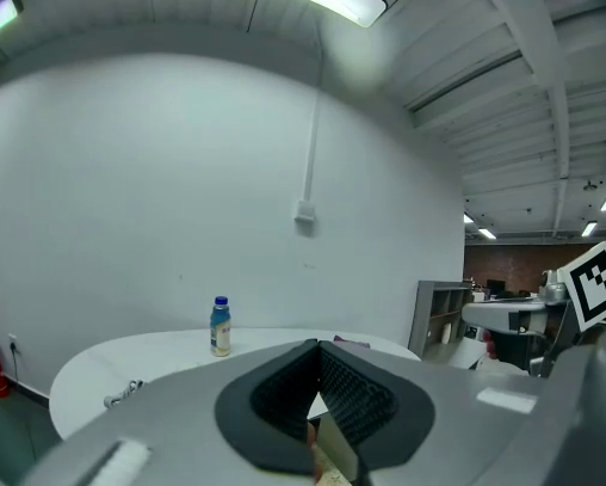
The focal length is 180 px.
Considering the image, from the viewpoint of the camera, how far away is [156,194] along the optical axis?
2.312ft

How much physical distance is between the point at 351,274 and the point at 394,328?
2.069 ft

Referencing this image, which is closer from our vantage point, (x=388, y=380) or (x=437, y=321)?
(x=388, y=380)

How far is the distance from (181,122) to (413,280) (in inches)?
72.37

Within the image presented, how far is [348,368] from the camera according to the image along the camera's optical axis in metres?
0.073

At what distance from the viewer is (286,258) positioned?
2.996 ft

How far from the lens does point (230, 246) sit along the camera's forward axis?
82.0 centimetres

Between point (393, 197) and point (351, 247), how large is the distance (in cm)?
54.6

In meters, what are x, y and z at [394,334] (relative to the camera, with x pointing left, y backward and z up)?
(-0.699, -1.182, -0.707)

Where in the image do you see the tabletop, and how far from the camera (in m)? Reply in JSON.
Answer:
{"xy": [161, 352], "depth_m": 0.488}

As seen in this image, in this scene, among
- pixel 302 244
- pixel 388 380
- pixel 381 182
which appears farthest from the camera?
pixel 381 182

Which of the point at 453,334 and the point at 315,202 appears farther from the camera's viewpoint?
the point at 453,334

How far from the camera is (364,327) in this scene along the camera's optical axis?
1.078 metres

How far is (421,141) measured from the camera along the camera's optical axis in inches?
56.85

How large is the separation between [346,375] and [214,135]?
106.4 centimetres

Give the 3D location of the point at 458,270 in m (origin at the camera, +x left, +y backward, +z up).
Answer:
(-1.757, -1.610, -0.290)

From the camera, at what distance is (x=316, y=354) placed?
9.6cm

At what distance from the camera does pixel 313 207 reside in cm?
92.5
